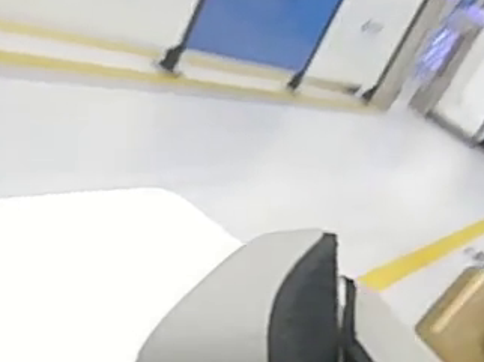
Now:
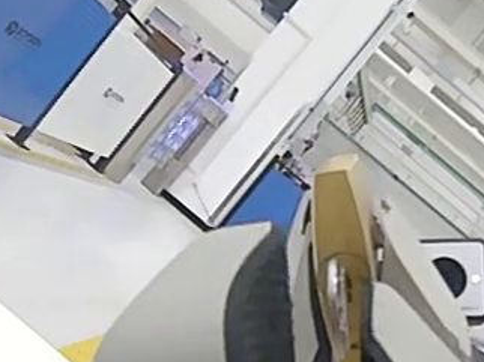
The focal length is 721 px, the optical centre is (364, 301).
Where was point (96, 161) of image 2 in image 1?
[363, 94]
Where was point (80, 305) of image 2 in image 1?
[363, 236]
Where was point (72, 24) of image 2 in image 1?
out of view
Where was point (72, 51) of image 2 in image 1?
out of view
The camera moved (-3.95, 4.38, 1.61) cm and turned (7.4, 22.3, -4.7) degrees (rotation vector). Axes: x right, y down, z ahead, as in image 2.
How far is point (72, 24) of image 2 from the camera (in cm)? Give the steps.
In image 1: out of view, so can't triangulate
Depth ≈ 416.8 cm
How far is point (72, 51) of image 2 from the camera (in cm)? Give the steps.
In image 1: out of view, so can't triangulate
Depth ≈ 436.6 cm
